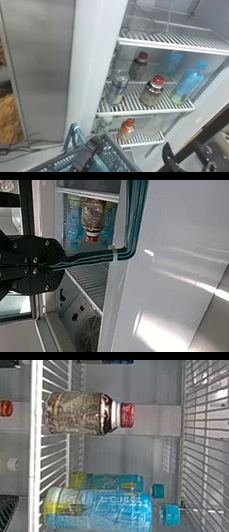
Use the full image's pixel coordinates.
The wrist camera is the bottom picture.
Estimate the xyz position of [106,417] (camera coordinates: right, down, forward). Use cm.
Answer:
(-1.1, -4.1, 32.9)

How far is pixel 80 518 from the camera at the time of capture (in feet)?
1.14

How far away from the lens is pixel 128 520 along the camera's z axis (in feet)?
1.13

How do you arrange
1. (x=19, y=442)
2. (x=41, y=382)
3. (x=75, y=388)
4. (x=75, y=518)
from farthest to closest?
1. (x=19, y=442)
2. (x=75, y=388)
3. (x=75, y=518)
4. (x=41, y=382)

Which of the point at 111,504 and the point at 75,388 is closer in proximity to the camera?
the point at 111,504

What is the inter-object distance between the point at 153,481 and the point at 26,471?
368 millimetres

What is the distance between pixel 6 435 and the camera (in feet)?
2.15

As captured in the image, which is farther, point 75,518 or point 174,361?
point 174,361

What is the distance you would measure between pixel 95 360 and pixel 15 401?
296mm

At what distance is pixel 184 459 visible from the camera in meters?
0.63

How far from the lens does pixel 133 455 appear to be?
668 millimetres

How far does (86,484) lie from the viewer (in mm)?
498

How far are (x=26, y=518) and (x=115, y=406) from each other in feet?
1.14

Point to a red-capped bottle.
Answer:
[81, 413]

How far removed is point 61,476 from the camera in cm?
48.4

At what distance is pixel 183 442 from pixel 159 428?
0.07m

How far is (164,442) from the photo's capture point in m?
0.66

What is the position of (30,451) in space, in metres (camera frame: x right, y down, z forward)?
(-0.115, 0.007, 0.312)
